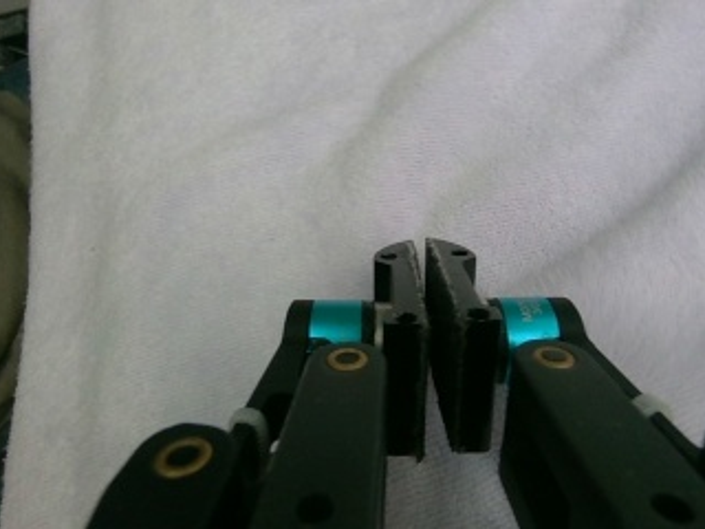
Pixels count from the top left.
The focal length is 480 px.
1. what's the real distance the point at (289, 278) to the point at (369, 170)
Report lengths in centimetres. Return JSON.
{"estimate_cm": 4.9}
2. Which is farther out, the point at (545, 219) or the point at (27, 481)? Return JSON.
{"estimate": "point at (545, 219)"}
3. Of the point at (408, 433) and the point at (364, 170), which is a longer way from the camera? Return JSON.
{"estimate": "point at (364, 170)"}
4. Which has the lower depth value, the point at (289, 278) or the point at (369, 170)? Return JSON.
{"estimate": "point at (289, 278)"}
